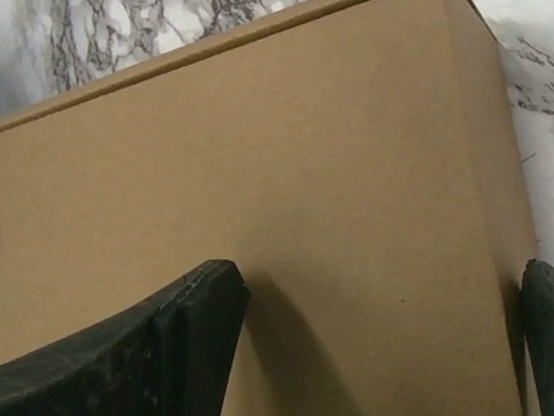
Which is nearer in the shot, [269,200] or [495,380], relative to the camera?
[495,380]

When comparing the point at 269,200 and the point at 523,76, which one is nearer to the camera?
the point at 269,200

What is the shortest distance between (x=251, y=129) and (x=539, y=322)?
0.283 ft

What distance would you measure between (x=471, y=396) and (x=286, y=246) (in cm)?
5.7

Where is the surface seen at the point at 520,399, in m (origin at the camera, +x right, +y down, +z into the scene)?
(0.051, 0.040, 0.122)

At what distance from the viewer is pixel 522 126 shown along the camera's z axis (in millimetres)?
184

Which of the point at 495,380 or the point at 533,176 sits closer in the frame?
the point at 495,380

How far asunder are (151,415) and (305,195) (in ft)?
0.217

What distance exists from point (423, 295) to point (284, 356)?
1.52 inches

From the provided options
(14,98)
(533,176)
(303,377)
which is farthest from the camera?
(14,98)

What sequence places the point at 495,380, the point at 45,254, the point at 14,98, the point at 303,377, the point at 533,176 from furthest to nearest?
the point at 14,98 > the point at 45,254 > the point at 533,176 > the point at 303,377 > the point at 495,380

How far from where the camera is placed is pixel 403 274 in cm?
13.7

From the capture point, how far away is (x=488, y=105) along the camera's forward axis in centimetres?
15.6

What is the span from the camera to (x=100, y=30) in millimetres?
290

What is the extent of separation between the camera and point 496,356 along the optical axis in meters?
0.124

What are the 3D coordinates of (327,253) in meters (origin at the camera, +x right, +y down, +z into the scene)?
(0.013, 0.011, 0.148)

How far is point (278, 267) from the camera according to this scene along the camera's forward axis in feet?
0.507

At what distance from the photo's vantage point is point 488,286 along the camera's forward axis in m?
0.127

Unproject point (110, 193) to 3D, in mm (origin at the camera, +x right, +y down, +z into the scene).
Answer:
(-46, -4, 188)

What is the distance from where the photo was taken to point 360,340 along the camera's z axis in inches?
5.54

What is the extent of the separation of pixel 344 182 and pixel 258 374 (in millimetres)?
52

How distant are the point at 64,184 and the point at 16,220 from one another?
0.023m

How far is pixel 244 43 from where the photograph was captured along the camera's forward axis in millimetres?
168
